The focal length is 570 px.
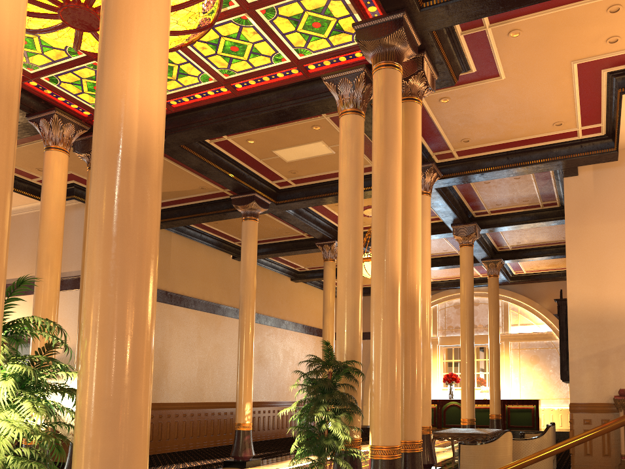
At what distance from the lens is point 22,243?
15165 mm

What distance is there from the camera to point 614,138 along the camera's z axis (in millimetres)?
10326

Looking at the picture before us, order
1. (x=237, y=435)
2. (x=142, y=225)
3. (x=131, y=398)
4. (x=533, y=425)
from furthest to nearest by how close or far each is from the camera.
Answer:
1. (x=533, y=425)
2. (x=237, y=435)
3. (x=142, y=225)
4. (x=131, y=398)

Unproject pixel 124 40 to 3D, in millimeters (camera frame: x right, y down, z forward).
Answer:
(-958, -962, 3199)

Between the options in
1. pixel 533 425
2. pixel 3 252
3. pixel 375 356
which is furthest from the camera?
pixel 533 425

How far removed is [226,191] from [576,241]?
7765mm

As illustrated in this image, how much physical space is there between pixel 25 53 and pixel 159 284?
7.79 m

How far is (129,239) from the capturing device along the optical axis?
2.92 m

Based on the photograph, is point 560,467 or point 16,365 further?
point 560,467

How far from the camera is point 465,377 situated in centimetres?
1366

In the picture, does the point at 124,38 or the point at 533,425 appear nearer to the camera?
the point at 124,38

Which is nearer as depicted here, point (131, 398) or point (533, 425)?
point (131, 398)

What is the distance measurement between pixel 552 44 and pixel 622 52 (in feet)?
3.37

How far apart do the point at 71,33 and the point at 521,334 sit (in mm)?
18853

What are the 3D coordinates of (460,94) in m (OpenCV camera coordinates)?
(2.31, -2.18, 9.36)

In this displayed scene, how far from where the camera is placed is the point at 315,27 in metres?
7.92

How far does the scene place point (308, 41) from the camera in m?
8.21

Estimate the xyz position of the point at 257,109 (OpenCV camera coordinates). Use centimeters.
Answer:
(-87, -192, 953)

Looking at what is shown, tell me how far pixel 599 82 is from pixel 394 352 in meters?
5.63

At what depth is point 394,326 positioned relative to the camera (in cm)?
629

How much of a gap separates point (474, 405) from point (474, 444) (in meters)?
4.93

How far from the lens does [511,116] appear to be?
391 inches

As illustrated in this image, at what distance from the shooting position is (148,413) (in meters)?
2.82
